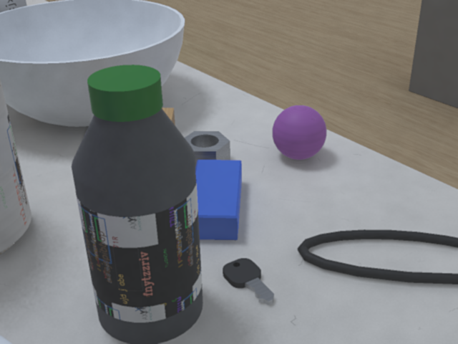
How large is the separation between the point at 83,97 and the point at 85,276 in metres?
0.158

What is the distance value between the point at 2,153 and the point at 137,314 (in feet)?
0.403

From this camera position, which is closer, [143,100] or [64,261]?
[143,100]

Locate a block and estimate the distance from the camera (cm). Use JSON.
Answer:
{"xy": [218, 198], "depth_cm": 35.8}

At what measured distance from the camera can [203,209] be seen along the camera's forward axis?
1.141 feet

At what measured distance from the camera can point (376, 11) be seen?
3.051 metres

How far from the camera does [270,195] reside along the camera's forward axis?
0.393 metres

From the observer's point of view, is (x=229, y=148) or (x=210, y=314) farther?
(x=229, y=148)

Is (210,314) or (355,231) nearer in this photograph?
(210,314)

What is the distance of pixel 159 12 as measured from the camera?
0.540 m

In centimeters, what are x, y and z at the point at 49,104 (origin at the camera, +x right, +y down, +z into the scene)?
(-13.5, -5.1, 43.7)

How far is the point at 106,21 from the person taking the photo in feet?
1.864

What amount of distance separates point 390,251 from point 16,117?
340mm

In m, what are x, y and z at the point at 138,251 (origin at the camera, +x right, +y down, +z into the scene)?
(-0.039, 0.034, 0.252)

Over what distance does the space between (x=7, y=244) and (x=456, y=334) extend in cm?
24.8

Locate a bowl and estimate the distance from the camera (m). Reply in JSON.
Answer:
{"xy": [78, 41], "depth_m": 0.569}

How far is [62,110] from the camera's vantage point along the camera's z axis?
44.2cm

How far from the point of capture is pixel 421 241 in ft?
1.128

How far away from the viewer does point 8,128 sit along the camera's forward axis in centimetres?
32.9
